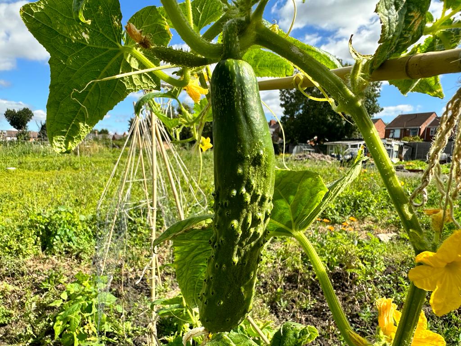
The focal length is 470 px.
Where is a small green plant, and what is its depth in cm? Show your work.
Pixel: (62, 231)
Edges: (29, 221), (93, 241)
Span in the image = √((93 - 29)² + (241 - 221)²) = 67 px
Physical span ≈ 50.0 cm
Depth = focal length · physical span / span in the image = 470 · 50.0 / 67 = 350.7 cm
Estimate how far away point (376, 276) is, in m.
2.857
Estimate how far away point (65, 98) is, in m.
1.246
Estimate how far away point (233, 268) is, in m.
1.037
